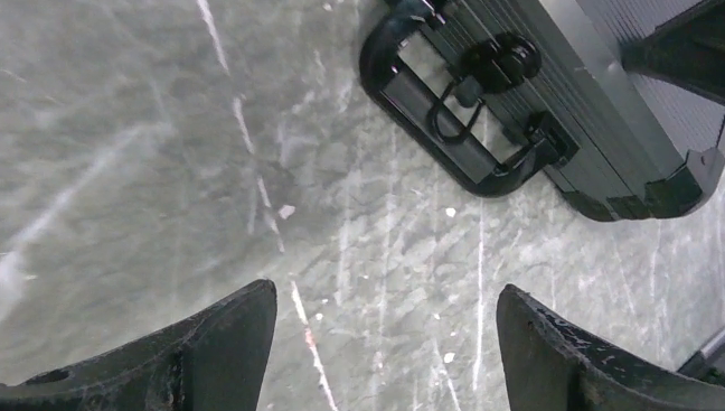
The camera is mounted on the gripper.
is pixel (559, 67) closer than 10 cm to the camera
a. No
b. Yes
a.
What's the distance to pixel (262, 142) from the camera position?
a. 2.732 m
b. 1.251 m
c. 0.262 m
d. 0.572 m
c.
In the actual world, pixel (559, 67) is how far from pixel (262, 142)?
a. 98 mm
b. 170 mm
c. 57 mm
b.
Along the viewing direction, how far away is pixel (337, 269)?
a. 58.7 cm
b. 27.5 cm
b.
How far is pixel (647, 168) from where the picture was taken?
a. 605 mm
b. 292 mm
b.
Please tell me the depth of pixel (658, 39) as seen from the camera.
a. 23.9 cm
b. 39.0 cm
a.
